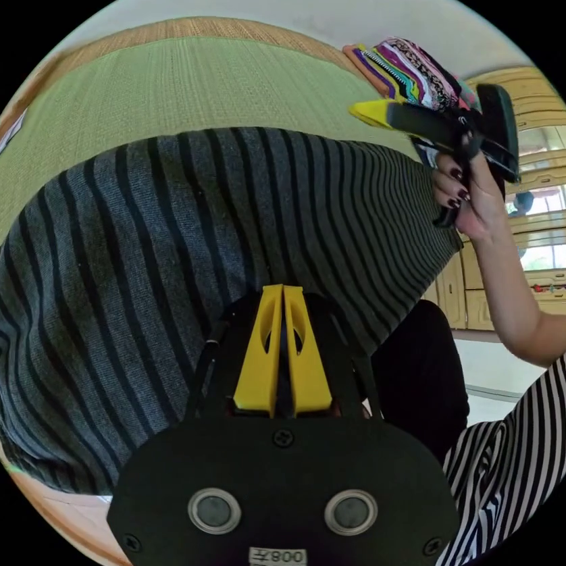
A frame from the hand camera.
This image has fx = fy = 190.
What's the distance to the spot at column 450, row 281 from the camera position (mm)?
Approximately 1220 mm.
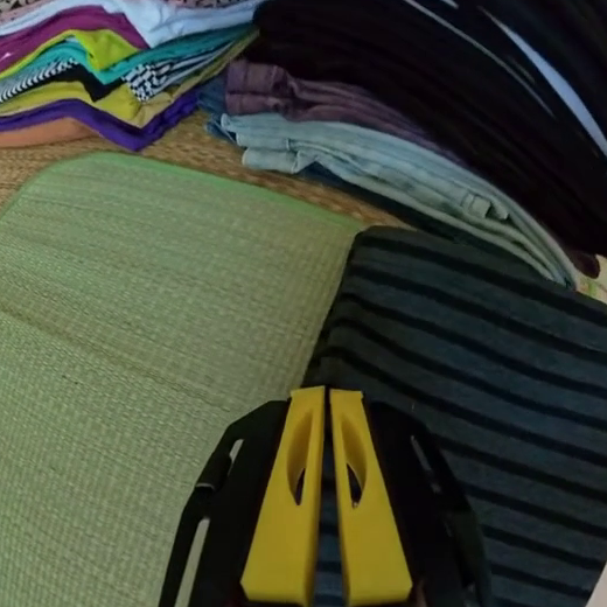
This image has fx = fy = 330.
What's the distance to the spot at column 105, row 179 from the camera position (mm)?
Approximately 322 mm.
